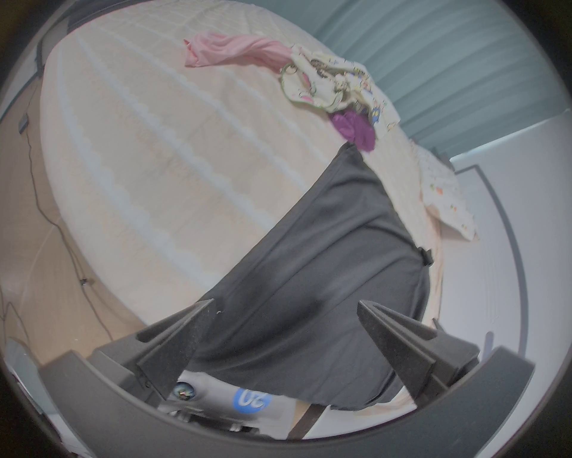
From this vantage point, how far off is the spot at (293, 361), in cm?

~13.8 cm

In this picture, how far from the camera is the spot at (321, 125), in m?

~0.259 m

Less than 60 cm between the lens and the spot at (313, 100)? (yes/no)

yes

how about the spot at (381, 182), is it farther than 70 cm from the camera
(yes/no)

no

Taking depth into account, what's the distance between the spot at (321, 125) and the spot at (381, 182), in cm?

~18.5 cm

